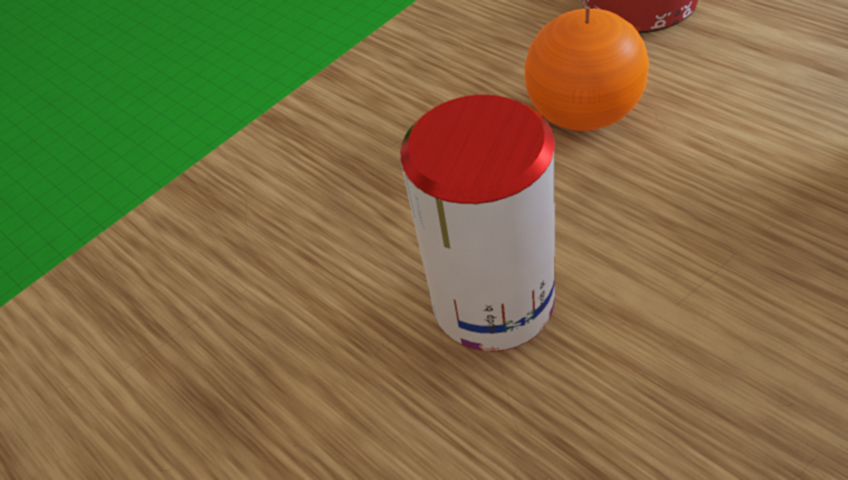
The distance from the camera to the can seen at [484, 217] is 30.4 cm.
From where the picture was taken, the point at [478, 127] is about 31.9 cm away.
In camera coordinates, the point at [530, 182] has a depth of 29.9 cm.
Ranking the point at [371, 281] and the point at [542, 296] by depth, the farther comes out as the point at [371, 281].
The point at [568, 181] lies at roughly 45.8 cm from the camera.
Seen from the camera, the point at [619, 95] lies at a depth of 44.0 cm.
